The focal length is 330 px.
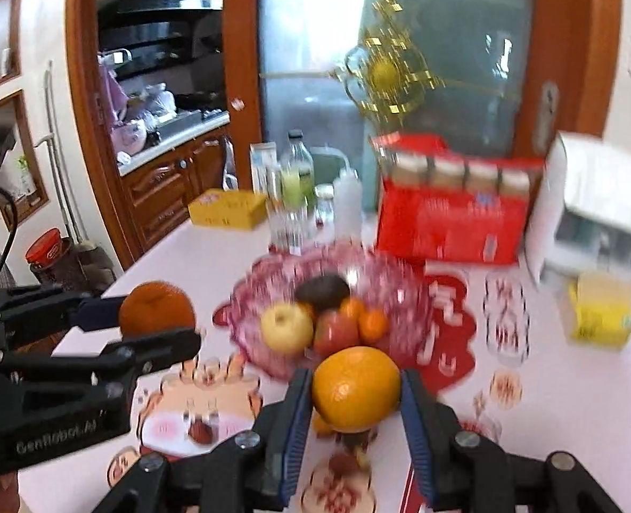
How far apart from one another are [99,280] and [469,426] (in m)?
1.709

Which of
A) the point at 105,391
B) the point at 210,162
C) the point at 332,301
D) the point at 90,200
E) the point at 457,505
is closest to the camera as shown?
the point at 457,505

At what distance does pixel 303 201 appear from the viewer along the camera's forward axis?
2.373 feet

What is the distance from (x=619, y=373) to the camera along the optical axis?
335 mm

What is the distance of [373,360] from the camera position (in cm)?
11.1

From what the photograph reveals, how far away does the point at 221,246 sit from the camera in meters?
0.683

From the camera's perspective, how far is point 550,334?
0.427 m

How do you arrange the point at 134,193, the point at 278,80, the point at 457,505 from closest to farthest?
the point at 457,505
the point at 278,80
the point at 134,193

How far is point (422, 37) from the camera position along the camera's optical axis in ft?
1.761

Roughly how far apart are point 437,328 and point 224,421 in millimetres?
337

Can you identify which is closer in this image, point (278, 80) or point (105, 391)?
point (105, 391)

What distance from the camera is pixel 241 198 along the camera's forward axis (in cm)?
75.7

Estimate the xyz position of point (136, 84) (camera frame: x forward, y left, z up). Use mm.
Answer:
(1633, 1163, 1107)

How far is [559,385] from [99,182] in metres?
1.567

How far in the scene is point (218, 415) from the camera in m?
0.367

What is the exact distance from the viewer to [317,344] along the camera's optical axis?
0.397 metres

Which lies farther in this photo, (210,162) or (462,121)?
(210,162)

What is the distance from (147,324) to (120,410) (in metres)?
0.064

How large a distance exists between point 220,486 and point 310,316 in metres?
0.402

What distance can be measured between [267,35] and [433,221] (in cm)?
58.7

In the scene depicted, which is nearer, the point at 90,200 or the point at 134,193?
the point at 90,200

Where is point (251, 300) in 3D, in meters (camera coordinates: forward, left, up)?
(0.462, 0.093, -0.062)

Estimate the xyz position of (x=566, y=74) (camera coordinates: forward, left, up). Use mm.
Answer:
(428, -474, 386)
